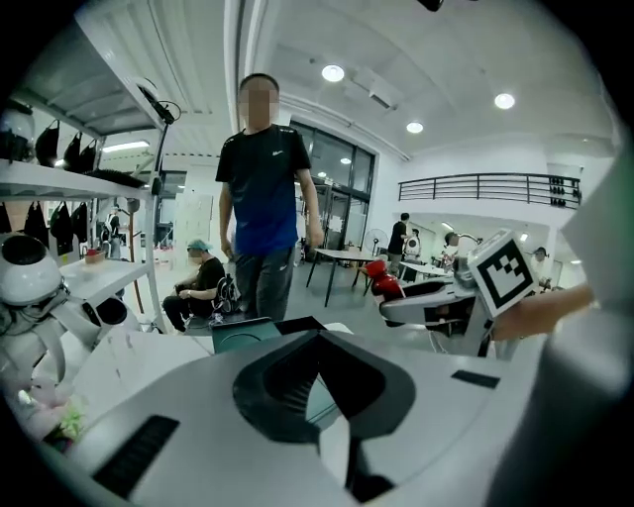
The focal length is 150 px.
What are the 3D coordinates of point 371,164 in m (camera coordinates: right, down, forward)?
(2.280, -3.692, 5.437)

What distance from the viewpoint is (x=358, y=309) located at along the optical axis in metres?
2.23

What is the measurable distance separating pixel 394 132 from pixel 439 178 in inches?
94.63

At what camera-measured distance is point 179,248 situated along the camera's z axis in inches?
116.69

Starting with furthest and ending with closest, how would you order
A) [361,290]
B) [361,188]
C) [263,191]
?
[361,188] > [361,290] > [263,191]

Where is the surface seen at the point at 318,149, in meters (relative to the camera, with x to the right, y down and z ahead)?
(0.070, -3.675, 4.596)

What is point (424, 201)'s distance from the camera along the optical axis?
15.395 ft

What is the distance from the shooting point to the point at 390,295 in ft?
0.68

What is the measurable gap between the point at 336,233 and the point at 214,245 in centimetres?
393.8

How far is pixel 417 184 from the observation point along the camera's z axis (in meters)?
4.94

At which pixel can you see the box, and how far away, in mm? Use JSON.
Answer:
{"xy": [242, 332], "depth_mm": 290}

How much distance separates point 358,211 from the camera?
563.3 centimetres

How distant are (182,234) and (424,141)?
8.45 metres

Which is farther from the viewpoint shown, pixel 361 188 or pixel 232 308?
pixel 361 188

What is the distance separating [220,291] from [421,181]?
688.1 cm

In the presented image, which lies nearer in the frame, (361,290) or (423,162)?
(361,290)

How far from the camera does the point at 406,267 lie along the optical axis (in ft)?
8.07

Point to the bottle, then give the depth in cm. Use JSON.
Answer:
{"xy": [385, 282], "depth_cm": 21.2}

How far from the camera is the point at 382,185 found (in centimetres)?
537.7
